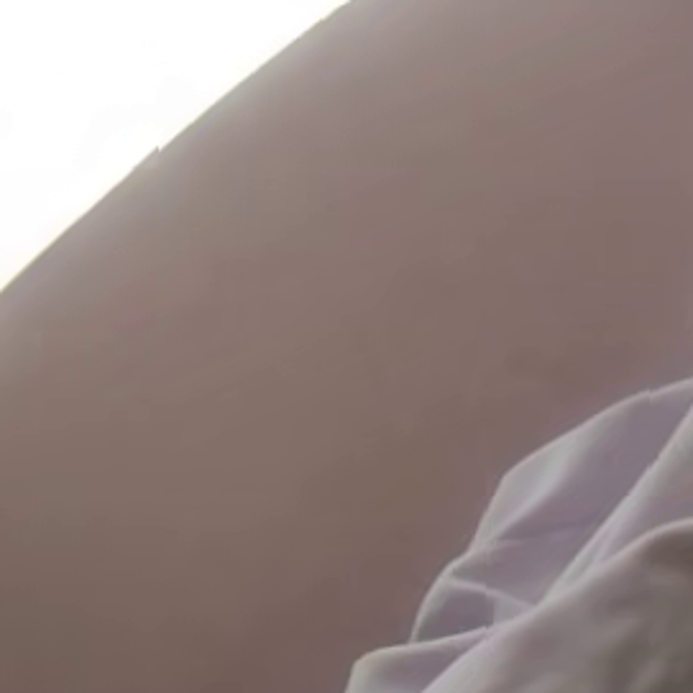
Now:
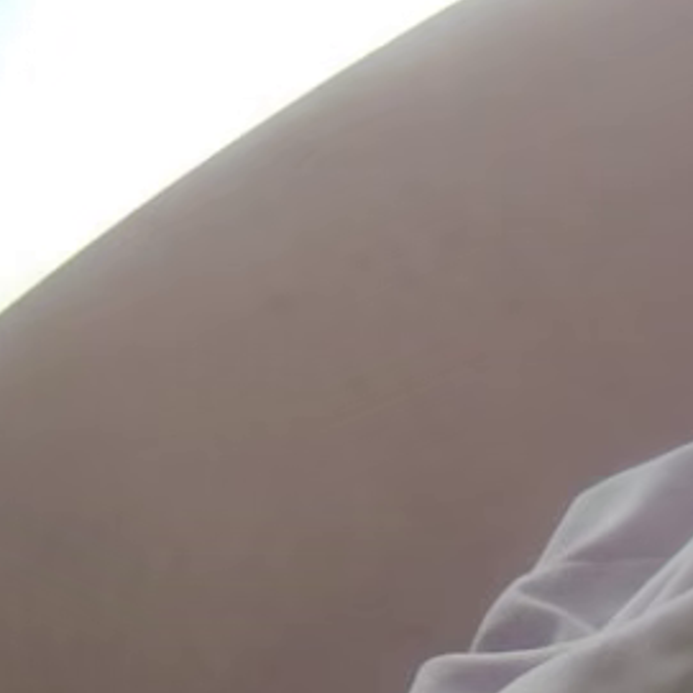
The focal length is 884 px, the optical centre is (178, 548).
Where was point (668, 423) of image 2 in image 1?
[591, 389]
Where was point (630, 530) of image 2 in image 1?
[561, 501]
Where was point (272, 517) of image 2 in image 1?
[203, 535]
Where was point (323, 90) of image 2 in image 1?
[221, 107]
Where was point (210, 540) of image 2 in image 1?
[145, 565]
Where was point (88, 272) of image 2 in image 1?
[6, 315]
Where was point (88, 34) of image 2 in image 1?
out of view
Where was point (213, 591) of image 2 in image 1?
[152, 616]
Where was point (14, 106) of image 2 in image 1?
out of view
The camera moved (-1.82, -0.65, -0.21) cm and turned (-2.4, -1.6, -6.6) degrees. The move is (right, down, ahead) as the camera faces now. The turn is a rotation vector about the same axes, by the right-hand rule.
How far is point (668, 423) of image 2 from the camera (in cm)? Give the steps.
Match in image 1: (591, 389)
Lens distortion: too large to triangulate
Depth by eye ≈ 31.9 cm
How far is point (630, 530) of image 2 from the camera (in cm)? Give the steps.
Match in image 1: (561, 501)
Lens distortion: too large to triangulate
Depth by eye ≈ 29.7 cm
